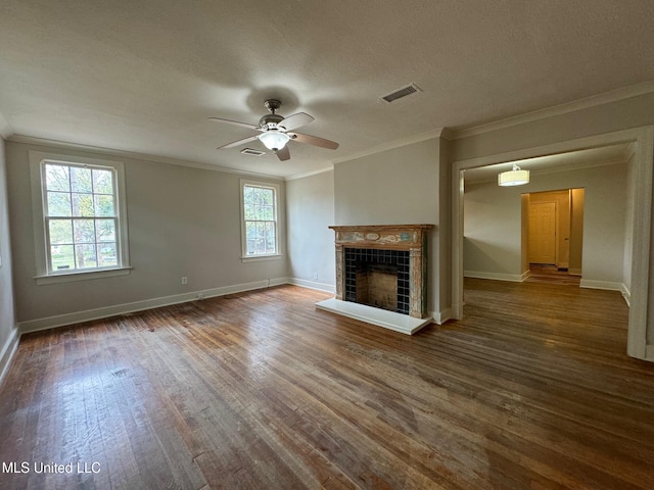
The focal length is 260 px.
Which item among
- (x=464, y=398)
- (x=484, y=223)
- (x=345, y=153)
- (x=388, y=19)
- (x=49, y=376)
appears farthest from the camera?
(x=484, y=223)

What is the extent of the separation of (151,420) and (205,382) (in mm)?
489

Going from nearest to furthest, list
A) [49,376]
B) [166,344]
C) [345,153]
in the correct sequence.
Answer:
[49,376] < [166,344] < [345,153]

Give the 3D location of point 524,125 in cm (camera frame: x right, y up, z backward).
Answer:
(228, 138, -304)

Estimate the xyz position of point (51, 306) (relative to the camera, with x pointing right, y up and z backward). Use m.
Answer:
(-3.88, -0.87, -3.72)

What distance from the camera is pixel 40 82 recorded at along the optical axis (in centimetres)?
220

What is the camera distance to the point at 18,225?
137 inches

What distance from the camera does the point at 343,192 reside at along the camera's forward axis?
4715 mm

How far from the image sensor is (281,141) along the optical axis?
2.62m

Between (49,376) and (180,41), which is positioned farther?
(49,376)

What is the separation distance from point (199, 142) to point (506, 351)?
4653mm

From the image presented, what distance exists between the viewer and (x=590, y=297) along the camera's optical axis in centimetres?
471

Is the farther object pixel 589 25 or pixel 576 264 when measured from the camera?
pixel 576 264

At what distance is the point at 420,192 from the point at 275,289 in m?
3.74

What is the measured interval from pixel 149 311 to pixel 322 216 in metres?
3.55

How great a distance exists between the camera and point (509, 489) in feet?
4.31

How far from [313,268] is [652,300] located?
4816 mm

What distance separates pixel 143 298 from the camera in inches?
177

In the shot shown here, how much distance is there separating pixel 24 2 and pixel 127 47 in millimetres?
465

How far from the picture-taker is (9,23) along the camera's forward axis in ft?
5.14

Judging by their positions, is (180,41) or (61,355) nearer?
(180,41)

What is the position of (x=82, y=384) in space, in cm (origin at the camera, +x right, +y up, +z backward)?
(-215, -123, -232)

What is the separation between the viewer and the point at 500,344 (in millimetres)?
2953
